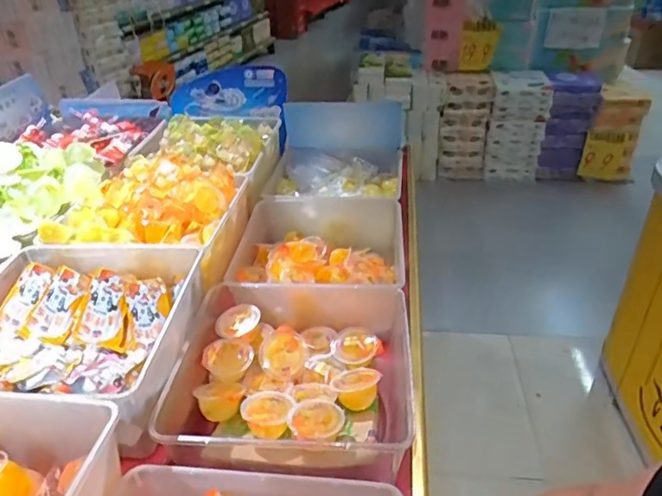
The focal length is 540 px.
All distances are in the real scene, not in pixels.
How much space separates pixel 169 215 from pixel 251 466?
1.656ft

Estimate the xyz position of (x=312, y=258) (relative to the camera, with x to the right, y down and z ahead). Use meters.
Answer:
(-0.035, 0.020, 1.010)

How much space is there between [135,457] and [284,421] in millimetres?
185

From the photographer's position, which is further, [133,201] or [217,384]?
[133,201]

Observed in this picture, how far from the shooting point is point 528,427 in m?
1.711

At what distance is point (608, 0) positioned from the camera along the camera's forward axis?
2.438 m

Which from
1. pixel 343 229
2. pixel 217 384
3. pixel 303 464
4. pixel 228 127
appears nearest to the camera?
pixel 303 464

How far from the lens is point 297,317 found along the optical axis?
895mm

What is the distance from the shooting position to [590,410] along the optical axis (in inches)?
68.43

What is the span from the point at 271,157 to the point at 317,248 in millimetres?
344

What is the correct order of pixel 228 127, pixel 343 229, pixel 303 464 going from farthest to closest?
pixel 228 127, pixel 343 229, pixel 303 464

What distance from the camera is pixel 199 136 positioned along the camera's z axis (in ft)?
4.005

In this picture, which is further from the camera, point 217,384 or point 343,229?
point 343,229

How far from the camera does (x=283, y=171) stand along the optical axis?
4.594 ft

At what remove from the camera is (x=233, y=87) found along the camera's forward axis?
1366mm

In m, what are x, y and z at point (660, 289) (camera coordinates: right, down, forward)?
(0.867, 0.108, 1.411)

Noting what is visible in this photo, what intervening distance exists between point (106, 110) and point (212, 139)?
377mm

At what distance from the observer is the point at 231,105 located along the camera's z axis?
4.553ft

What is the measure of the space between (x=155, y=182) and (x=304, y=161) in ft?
1.637

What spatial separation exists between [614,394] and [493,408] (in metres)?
0.385

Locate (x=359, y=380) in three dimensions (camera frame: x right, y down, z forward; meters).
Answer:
(0.040, 0.183, 0.743)

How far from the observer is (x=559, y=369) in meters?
1.872

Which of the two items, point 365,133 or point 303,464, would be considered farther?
point 365,133
